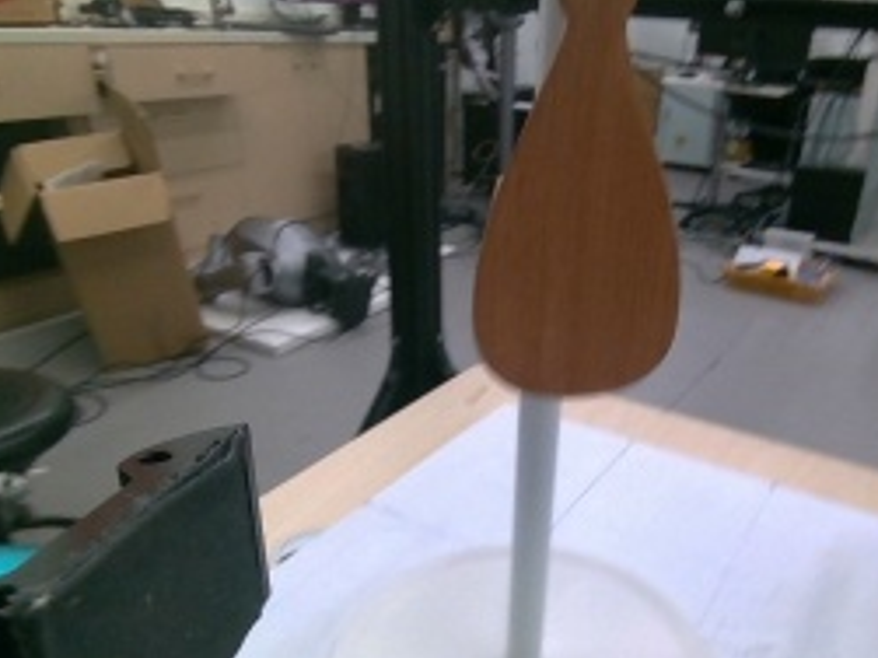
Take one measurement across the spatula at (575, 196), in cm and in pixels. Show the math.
Real size ≈ 5.9 cm
Endpoints: (498, 196), (666, 196)
Apparent size = 666 - 498 = 168 px
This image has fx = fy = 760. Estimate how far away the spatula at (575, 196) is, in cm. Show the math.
Distance = focal length * real size / apparent size = 760 * 5.9 / 168 = 26.7 cm
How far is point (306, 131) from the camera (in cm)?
312.5
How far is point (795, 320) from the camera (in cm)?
278.5
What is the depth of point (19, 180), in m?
2.015
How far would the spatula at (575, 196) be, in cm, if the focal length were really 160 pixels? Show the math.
Distance = focal length * real size / apparent size = 160 * 5.9 / 168 = 5.6 cm
